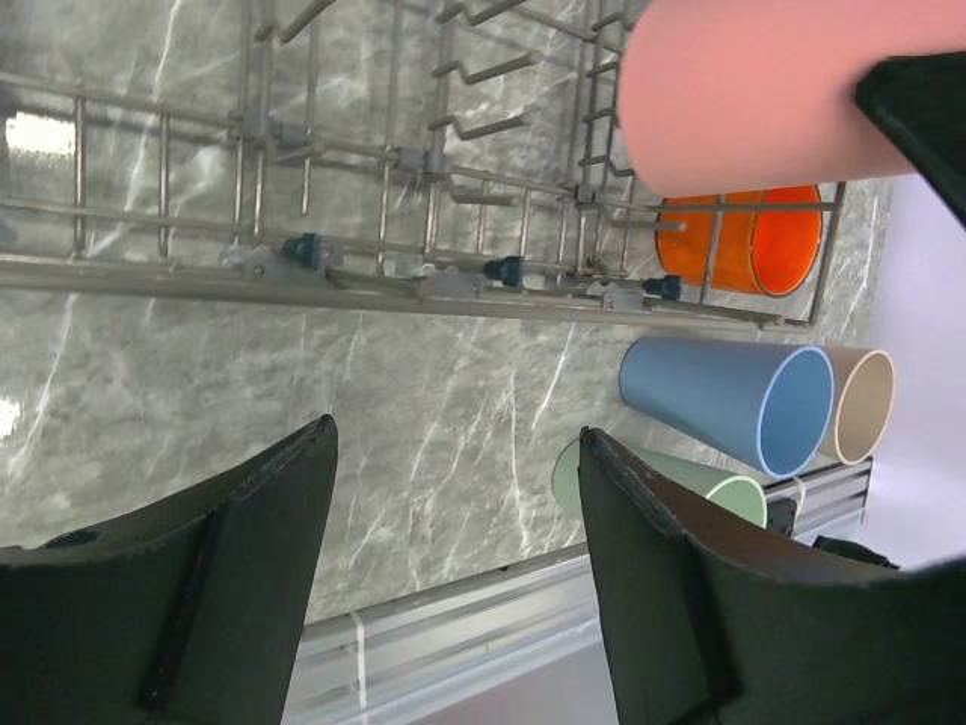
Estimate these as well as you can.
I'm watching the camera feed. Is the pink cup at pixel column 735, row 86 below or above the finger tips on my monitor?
above

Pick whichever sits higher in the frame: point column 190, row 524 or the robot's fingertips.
the robot's fingertips

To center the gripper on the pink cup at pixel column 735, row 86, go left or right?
right

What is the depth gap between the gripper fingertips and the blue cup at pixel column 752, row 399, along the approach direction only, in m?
0.133

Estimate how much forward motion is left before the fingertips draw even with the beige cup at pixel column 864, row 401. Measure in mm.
197

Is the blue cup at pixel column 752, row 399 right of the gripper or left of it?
right

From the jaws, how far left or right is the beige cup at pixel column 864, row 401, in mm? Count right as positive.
+308

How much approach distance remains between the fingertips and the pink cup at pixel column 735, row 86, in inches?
5.1

